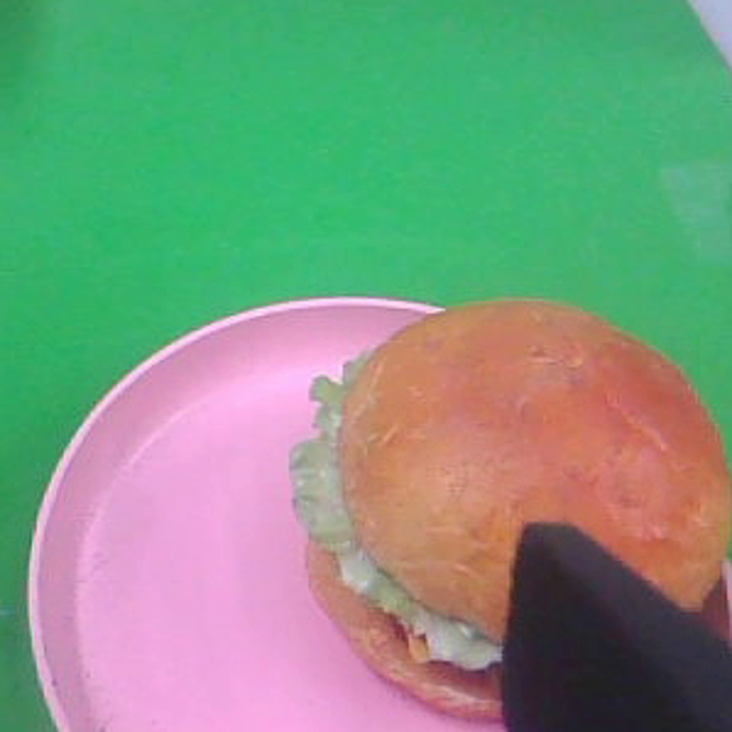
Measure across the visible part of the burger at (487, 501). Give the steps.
Real size ≈ 12.4 cm
Opposite edges: (313, 592), (696, 394)
Size in pixels = √((696 − 313)² + (592 − 394)²) = 431 px
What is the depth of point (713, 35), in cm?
59.2
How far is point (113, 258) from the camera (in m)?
0.496
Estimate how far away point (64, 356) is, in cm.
46.2
